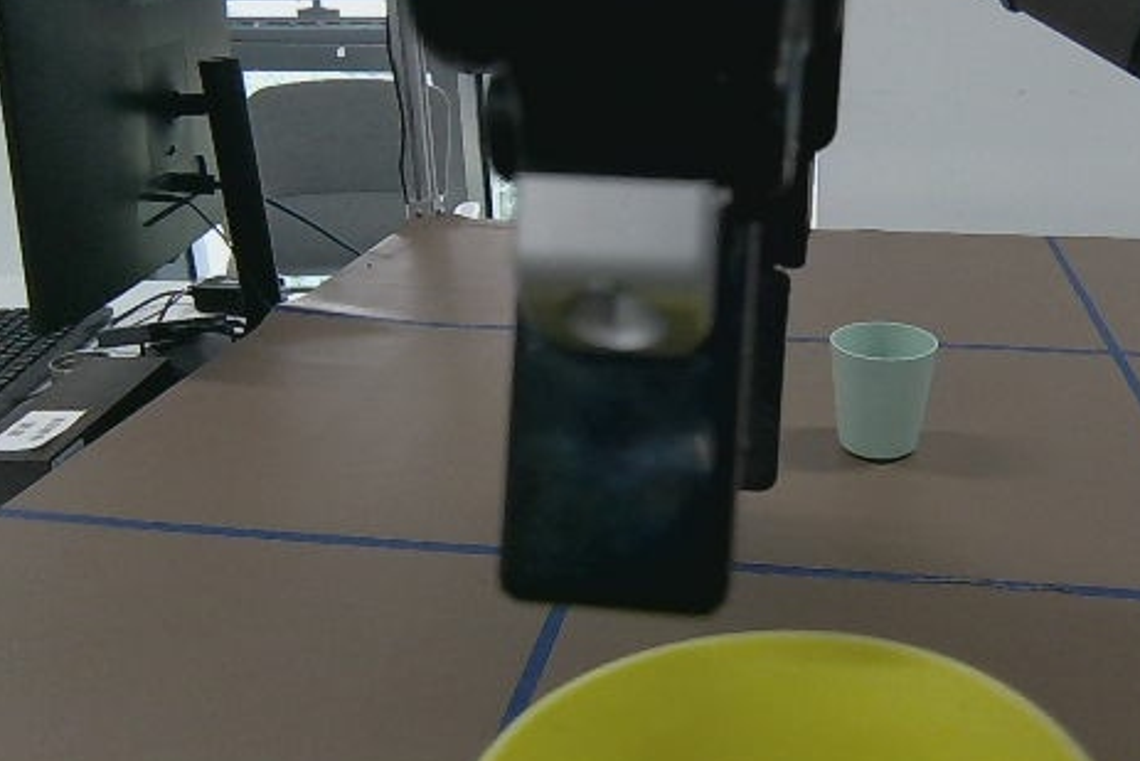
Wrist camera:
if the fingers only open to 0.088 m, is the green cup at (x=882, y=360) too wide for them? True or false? false
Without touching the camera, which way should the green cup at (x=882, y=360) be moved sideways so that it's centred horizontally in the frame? left
